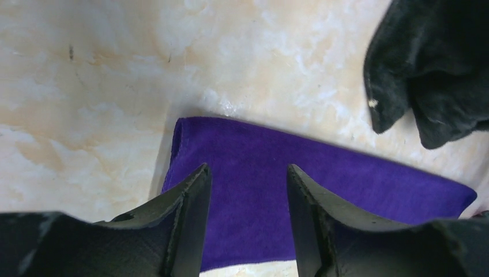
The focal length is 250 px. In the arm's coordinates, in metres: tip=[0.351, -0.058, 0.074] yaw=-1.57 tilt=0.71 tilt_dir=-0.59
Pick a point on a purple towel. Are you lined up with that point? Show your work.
Purple towel: pixel (248, 152)
Where the gripper would land if lowered vertically: (217, 144)
Gap right in the image ≈ 0.029 m
Gap up in the image ≈ -0.012 m
Image right, in the arm's axes = (cos(yaw), sin(yaw)) = (cos(-1.57), sin(-1.57)) = (0.001, -1.000)
Image up, in the arm's axes = (-sin(yaw), cos(yaw)) = (1.000, 0.001)
Move = gap right × image right + gap up × image up = 0.029 × (0.001, -1.000) + (-0.012) × (1.000, 0.001) = (-0.012, -0.029) m
Target = tip + move = (0.351, -0.058) + (-0.012, -0.029) = (0.339, -0.087) m
Length of the move = √((-0.012)² + (-0.029)²) = 0.031 m
Lined up (within 0.02 m)? 0.031 ≥ 0.02, so no
